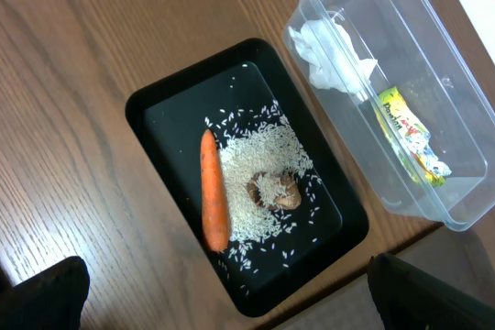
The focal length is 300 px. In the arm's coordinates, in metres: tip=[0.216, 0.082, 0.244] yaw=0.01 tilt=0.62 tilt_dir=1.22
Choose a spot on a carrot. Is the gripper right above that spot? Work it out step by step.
Carrot: at (213, 192)
Going straight down, the gripper lands at: (173, 220)
Error right in the image ≈ 0.040 m
Error up in the image ≈ 0.032 m
Image right, in the arm's axes = (cos(yaw), sin(yaw)) = (cos(0.01), sin(0.01)) = (1.000, 0.010)
Image up, in the arm's axes = (-sin(yaw), cos(yaw)) = (-0.010, 1.000)
Move = error right * image right + error up * image up = 0.040 * (1.000, 0.010) + 0.032 * (-0.010, 1.000) = (0.040, 0.032) m
New position = tip + move = (0.216, 0.082) + (0.040, 0.032) = (0.256, 0.114) m
Length of the move = sqrt(0.040^2 + 0.032^2) = 0.051 m
Lined up (within 0.02 m)? 0.051 >= 0.02, so no
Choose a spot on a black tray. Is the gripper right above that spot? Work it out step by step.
Black tray: at (163, 109)
Going straight down, the gripper lands at: (173, 220)
Error right in the image ≈ -0.016 m
Error up in the image ≈ 0.127 m
Image right, in the arm's axes = (cos(yaw), sin(yaw)) = (cos(0.01), sin(0.01)) = (1.000, 0.010)
Image up, in the arm's axes = (-sin(yaw), cos(yaw)) = (-0.010, 1.000)
Move = error right * image right + error up * image up = -0.016 * (1.000, 0.010) + 0.127 * (-0.010, 1.000) = (-0.017, 0.127) m
New position = tip + move = (0.216, 0.082) + (-0.017, 0.127) = (0.199, 0.209) m
Length of the move = sqrt((-0.017)^2 + 0.127^2) = 0.128 m
Lined up (within 0.02 m)? 0.128 >= 0.02, so no
